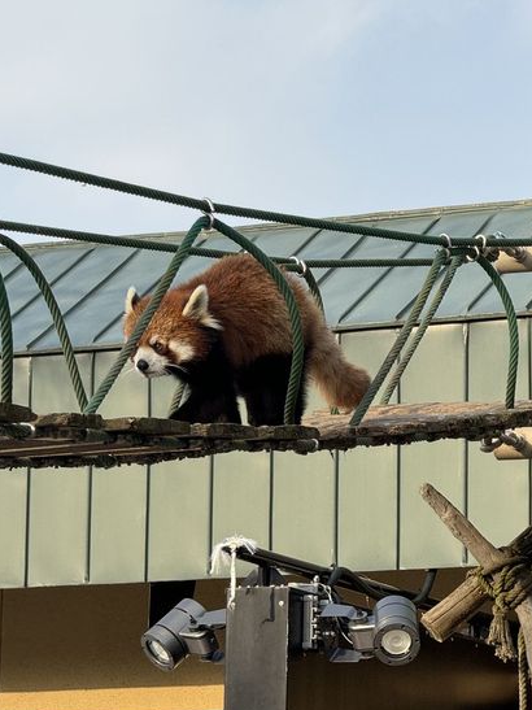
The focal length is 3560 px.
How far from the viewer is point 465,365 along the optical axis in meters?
17.4

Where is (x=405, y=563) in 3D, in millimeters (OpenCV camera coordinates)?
(675, 1011, 17225)

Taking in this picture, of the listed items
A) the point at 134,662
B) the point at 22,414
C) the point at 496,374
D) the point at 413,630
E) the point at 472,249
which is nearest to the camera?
the point at 22,414

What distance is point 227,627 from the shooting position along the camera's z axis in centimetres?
1560

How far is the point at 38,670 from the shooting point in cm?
2113

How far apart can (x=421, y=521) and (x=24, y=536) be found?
8.02 ft

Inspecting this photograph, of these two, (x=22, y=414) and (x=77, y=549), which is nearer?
(x=22, y=414)

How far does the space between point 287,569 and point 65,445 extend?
5.66m

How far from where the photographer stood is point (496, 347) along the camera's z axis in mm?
17237

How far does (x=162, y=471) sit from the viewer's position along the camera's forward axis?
18110 mm

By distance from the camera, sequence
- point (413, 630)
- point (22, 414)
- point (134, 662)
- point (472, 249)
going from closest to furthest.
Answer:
point (22, 414), point (472, 249), point (413, 630), point (134, 662)

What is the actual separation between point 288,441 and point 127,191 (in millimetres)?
931

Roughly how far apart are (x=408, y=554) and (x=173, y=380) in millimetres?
1798

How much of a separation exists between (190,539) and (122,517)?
0.45m

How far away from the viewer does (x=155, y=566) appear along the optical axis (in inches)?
713

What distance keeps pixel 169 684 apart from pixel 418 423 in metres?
10.2

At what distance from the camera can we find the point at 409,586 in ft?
64.8

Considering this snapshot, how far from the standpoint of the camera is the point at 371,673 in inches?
667

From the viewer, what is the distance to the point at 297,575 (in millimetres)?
18905

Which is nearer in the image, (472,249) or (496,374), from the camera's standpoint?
(472,249)

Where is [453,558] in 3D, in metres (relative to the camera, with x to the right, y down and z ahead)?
(0.89, 0.97, 16.98)

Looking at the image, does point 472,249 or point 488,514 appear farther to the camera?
point 488,514

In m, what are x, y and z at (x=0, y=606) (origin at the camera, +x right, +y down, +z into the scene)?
(-1.61, 1.53, 21.56)
